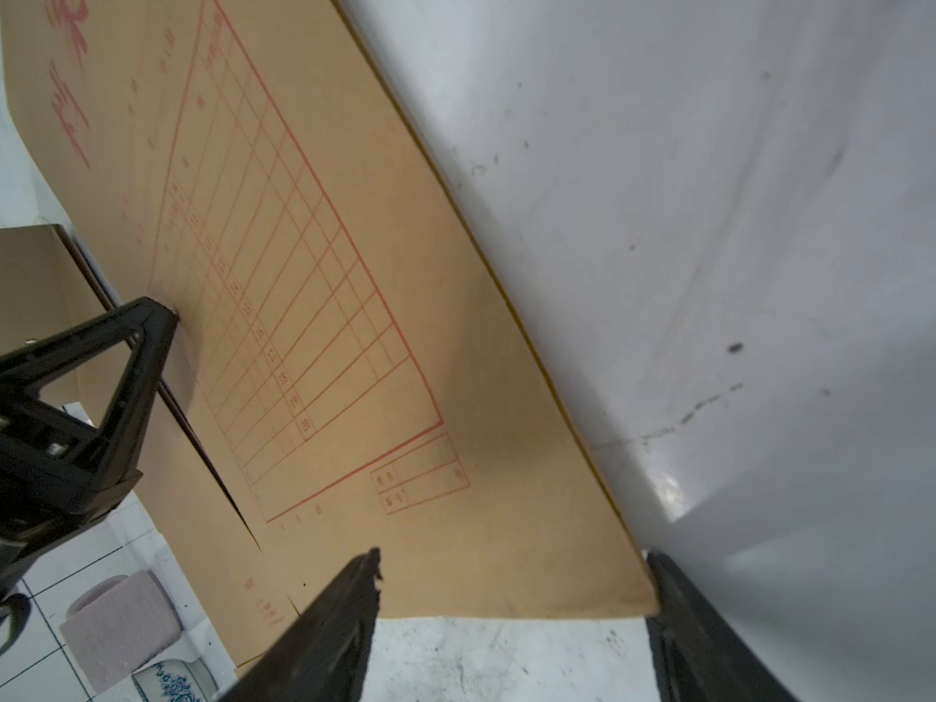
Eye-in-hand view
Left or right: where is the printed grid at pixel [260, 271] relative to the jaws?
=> left
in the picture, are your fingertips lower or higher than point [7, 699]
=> higher
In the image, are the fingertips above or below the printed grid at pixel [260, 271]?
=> below
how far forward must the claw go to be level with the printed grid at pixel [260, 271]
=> about 76 millimeters
